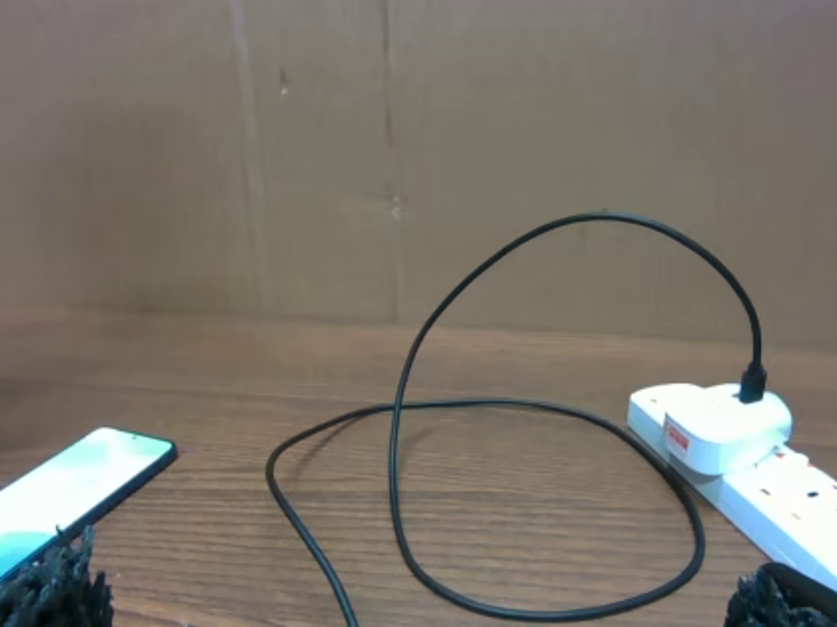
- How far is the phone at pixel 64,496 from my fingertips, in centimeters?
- I'd put it at 39 centimeters.
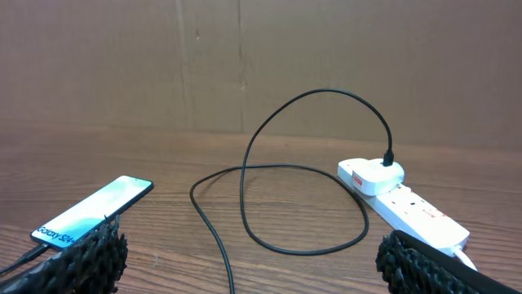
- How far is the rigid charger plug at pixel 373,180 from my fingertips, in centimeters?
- I'd put it at 31 centimeters.
